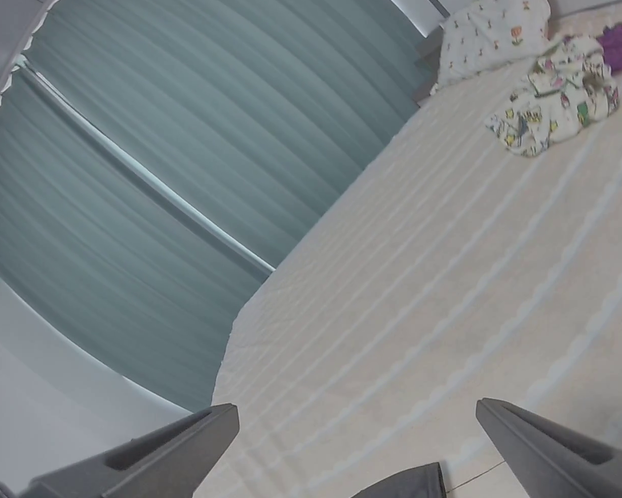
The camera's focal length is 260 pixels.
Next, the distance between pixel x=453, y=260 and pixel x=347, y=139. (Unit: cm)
132.2 cm.
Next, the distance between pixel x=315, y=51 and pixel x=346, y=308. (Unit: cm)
150.3 cm.
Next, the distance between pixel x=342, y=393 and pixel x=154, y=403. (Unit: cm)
222.4 cm.
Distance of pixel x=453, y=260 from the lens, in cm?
38.0 cm.
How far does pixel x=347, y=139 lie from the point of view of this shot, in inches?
59.8 in.
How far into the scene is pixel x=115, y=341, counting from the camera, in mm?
1739 mm.
